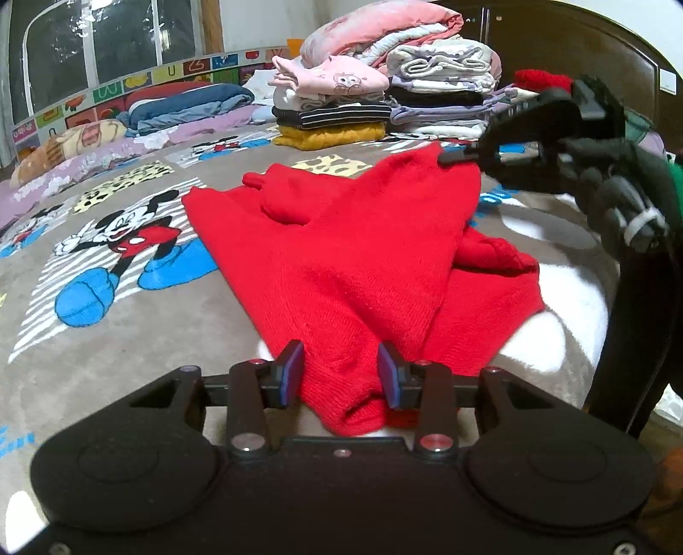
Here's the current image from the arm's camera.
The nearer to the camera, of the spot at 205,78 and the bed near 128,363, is the bed near 128,363.
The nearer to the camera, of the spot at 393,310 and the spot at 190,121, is the spot at 393,310.
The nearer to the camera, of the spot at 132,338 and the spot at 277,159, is the spot at 132,338.
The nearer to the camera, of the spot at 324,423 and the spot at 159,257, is the spot at 324,423.
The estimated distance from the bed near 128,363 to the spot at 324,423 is 5 in.
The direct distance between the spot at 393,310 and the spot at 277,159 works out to 18 in.
